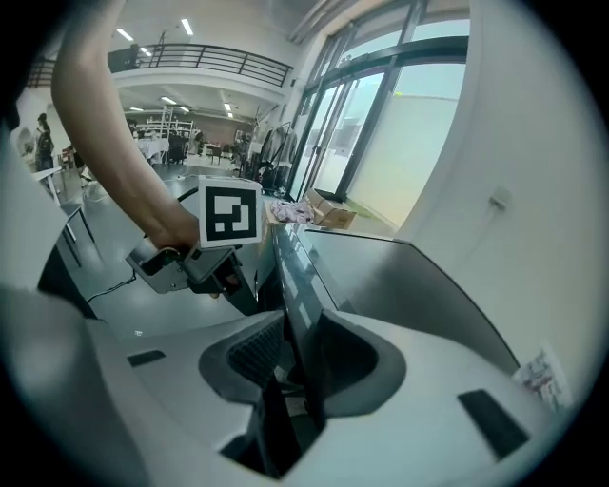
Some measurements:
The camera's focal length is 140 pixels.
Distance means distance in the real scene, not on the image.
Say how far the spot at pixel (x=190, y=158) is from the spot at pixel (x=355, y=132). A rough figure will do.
521 centimeters.
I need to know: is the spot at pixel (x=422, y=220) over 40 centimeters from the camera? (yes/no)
Yes.
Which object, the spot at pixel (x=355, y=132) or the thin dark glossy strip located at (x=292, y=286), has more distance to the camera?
The spot at pixel (x=355, y=132).
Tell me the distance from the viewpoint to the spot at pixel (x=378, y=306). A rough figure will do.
13 centimeters.
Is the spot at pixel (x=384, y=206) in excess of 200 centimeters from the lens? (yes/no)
No.
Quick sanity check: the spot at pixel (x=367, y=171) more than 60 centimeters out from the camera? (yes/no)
Yes.
